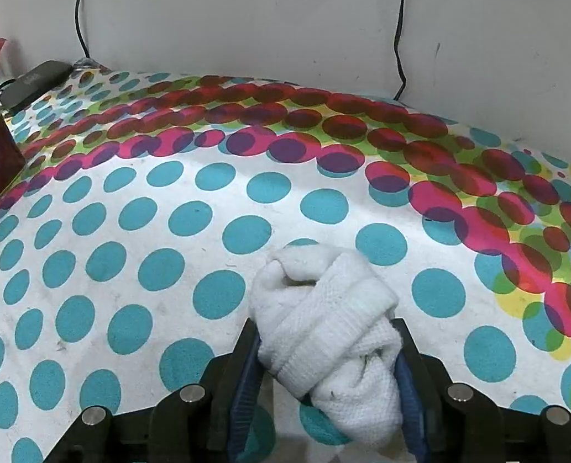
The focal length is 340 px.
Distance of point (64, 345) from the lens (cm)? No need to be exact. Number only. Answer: 13
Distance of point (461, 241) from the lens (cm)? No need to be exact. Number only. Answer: 15
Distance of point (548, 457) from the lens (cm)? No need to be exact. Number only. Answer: 4
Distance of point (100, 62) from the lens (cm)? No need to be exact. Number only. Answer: 36
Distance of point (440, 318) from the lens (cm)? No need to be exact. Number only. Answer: 12
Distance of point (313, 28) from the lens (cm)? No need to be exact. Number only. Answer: 22
